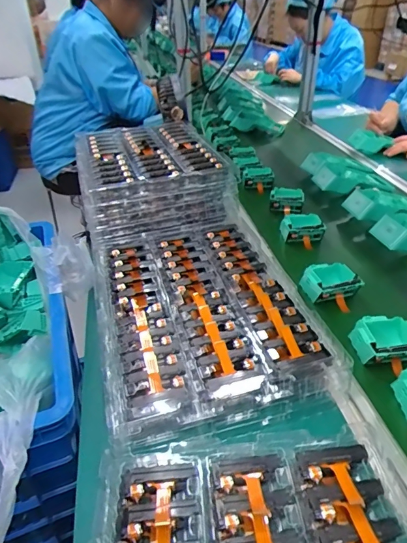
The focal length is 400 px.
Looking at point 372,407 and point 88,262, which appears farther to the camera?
point 88,262

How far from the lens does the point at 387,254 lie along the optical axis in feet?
2.530

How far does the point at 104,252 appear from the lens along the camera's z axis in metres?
0.700

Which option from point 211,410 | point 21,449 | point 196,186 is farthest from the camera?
point 196,186

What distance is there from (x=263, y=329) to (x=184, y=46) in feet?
3.491

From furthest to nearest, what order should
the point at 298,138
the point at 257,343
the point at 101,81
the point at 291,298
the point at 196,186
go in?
the point at 298,138, the point at 101,81, the point at 196,186, the point at 291,298, the point at 257,343

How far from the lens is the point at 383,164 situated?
3.780 ft

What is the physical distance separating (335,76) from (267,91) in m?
0.350

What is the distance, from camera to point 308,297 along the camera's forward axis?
2.131 feet

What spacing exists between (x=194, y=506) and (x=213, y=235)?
43.5 centimetres

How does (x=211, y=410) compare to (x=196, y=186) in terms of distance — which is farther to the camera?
(x=196, y=186)

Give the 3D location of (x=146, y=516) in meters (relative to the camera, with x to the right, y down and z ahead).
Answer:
(-0.049, 0.212, 0.346)

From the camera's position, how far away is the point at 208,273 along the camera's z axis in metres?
0.609

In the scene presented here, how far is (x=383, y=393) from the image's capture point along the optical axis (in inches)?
19.64

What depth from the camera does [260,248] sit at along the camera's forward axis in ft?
2.123

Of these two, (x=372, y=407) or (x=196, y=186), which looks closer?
(x=372, y=407)

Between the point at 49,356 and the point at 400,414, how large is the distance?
1.408 ft

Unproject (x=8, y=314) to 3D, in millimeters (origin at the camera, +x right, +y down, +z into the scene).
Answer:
(-312, 68, 640)

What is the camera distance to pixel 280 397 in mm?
437

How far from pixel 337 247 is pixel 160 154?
0.401m

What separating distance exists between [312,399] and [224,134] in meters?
1.011

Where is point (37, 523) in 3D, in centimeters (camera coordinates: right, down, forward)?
(-21.9, 33.2, 52.7)

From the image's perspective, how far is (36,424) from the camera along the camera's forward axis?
41.0cm
